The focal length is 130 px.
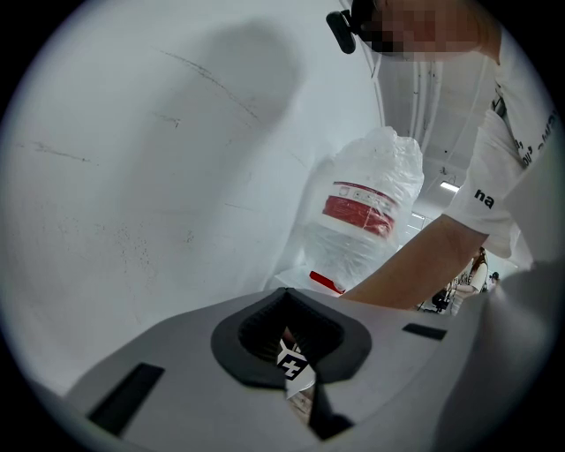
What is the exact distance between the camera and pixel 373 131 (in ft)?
0.83

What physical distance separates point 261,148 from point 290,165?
85mm

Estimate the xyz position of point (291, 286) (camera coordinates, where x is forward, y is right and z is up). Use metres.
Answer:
(0.330, 0.023, -0.162)

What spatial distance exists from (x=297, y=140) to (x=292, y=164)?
0.06 metres

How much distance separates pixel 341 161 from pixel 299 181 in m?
0.13

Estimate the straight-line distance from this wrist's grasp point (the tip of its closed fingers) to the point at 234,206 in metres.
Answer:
0.17

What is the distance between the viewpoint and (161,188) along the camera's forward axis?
0.13 m

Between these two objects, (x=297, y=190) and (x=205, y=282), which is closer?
(x=205, y=282)

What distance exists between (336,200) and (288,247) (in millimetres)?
193

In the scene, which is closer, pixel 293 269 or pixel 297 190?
pixel 297 190

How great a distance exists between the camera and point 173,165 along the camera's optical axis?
5.32 inches

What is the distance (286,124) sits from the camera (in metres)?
0.24

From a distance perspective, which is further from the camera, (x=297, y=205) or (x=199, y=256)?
(x=297, y=205)

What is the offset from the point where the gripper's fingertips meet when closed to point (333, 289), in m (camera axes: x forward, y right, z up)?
(0.189, 0.116, -0.106)

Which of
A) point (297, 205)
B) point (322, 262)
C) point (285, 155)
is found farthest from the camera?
point (297, 205)

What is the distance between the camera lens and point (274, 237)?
13.17 inches

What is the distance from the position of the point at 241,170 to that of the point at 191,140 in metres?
0.09

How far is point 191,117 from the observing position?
12.5 centimetres

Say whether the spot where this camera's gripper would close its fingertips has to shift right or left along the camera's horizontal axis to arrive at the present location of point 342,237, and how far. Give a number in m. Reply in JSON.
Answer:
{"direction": "right", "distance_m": 0.127}

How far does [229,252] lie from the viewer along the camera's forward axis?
9.74 inches

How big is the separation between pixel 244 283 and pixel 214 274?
96mm

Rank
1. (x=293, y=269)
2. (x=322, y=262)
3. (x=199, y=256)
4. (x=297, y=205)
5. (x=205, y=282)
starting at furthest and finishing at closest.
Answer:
(x=293, y=269) → (x=297, y=205) → (x=322, y=262) → (x=205, y=282) → (x=199, y=256)

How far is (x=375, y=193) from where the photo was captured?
259 millimetres

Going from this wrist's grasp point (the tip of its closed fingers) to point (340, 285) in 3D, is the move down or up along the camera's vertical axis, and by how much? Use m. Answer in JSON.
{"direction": "down", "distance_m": 0.089}

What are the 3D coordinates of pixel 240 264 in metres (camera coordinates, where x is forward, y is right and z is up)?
(0.280, -0.094, -0.088)

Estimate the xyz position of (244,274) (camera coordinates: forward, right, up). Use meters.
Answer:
(0.301, -0.091, -0.118)

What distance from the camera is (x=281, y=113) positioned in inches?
8.58
